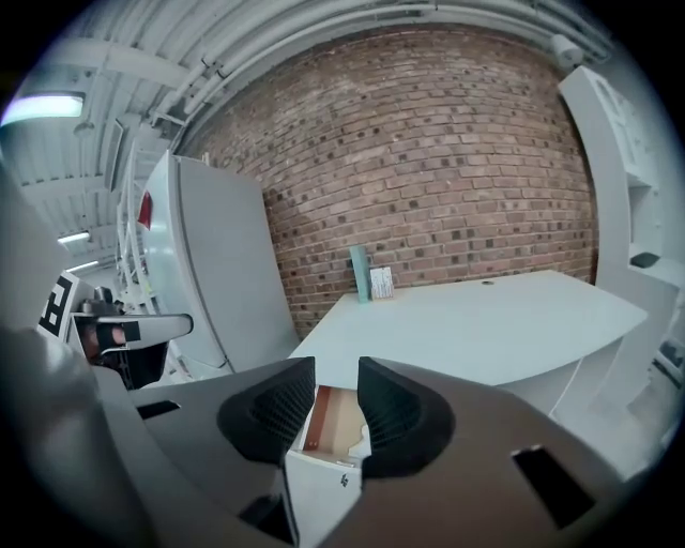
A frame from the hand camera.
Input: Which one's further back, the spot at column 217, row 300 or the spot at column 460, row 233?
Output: spot at column 460, row 233
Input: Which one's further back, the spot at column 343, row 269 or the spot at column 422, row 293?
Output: spot at column 343, row 269
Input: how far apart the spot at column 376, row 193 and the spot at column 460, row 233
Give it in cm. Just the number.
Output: 45.1
